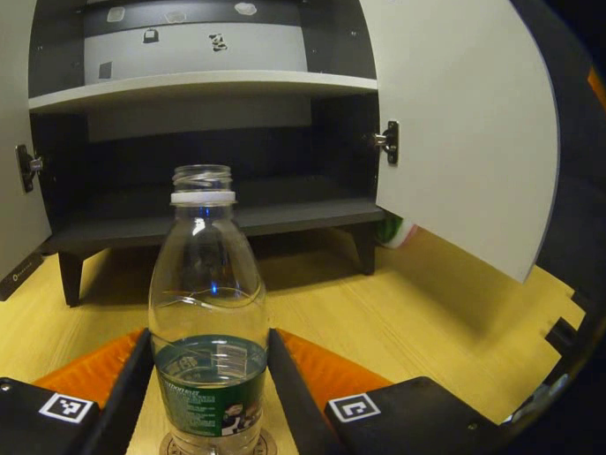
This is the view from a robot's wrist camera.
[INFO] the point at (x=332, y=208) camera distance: 38.5 cm
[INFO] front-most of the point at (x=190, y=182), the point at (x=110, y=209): the point at (x=190, y=182)
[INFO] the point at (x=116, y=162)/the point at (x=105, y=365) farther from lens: the point at (x=116, y=162)
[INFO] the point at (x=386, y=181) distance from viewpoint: 36.8 cm
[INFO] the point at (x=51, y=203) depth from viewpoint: 24.7 cm
